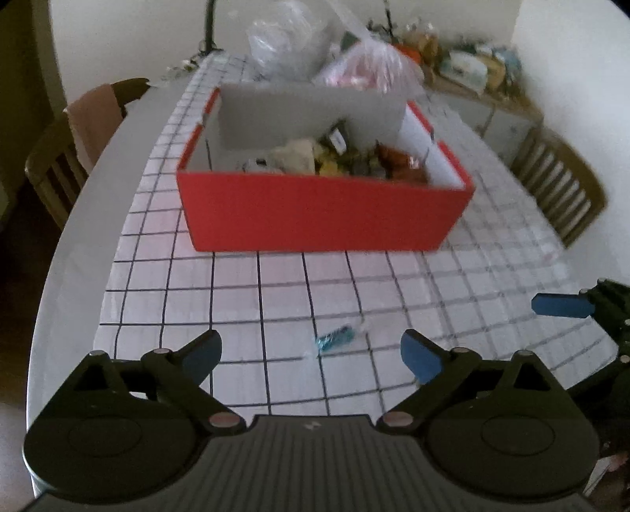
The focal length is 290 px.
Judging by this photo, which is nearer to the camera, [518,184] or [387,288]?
[387,288]

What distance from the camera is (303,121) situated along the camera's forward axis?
0.393 meters

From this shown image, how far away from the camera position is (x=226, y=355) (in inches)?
9.40

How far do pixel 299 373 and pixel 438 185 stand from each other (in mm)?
257

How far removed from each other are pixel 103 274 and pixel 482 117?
3.651 feet

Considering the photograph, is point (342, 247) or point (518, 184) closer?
point (342, 247)

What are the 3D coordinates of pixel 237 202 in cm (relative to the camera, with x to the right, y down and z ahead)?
(-6.2, -5.1, 24.1)

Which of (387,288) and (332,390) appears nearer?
(332,390)

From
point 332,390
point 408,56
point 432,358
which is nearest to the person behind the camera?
point 432,358

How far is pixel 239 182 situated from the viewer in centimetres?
22.2

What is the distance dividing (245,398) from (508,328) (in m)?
0.292

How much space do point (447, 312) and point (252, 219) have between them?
0.220 m

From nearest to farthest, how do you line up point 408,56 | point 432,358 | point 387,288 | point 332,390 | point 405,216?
point 432,358, point 332,390, point 405,216, point 387,288, point 408,56

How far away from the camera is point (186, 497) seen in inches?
1.37

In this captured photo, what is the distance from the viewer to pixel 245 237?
0.927 ft

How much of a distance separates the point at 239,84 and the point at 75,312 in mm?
346

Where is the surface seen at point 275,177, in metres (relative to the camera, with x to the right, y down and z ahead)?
(-0.028, -0.066, 0.220)

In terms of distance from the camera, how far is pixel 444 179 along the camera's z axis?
0.303 m

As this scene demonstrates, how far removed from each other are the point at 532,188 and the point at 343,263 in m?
1.114

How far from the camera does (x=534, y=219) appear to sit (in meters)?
0.413

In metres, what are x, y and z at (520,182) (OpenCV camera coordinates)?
(0.881, -0.336, 0.979)

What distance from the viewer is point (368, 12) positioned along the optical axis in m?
0.736

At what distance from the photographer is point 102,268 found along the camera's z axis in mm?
271
